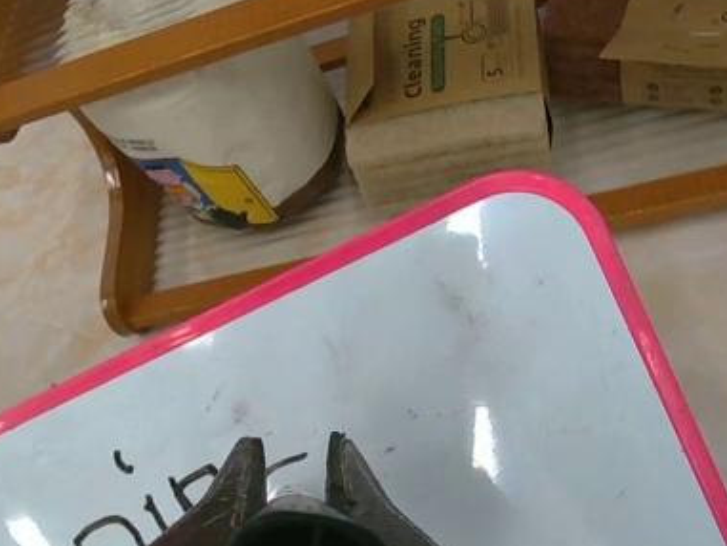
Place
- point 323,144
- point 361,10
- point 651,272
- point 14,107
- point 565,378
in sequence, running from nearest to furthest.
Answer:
point 565,378 < point 361,10 < point 14,107 < point 651,272 < point 323,144

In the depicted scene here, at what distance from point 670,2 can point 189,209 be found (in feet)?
0.904

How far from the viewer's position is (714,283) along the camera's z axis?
1.225 ft

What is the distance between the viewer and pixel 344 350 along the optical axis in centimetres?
20.8

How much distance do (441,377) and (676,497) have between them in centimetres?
6.7

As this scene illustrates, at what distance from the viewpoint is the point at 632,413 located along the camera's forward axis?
0.634ft

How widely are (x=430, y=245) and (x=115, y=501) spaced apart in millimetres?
119

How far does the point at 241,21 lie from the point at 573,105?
0.660 ft

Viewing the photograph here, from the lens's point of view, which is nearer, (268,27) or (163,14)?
(268,27)

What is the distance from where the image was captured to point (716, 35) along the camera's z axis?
1.160ft

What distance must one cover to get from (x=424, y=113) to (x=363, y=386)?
21.5cm

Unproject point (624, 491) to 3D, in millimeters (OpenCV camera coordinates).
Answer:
(68, 57, 192)

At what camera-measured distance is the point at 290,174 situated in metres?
0.426

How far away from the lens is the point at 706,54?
1.138 feet

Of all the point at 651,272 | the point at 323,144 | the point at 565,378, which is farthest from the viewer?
the point at 323,144

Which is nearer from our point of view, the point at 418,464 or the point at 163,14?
the point at 418,464

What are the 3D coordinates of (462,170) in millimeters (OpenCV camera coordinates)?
(50, -52, 395)

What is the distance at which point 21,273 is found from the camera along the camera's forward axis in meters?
0.532

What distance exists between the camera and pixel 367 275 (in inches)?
8.13

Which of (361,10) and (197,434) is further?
(361,10)

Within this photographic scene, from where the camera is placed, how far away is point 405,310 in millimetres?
206

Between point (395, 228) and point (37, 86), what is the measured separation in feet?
0.764

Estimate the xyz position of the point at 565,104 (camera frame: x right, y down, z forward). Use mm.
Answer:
(113, -94, 438)
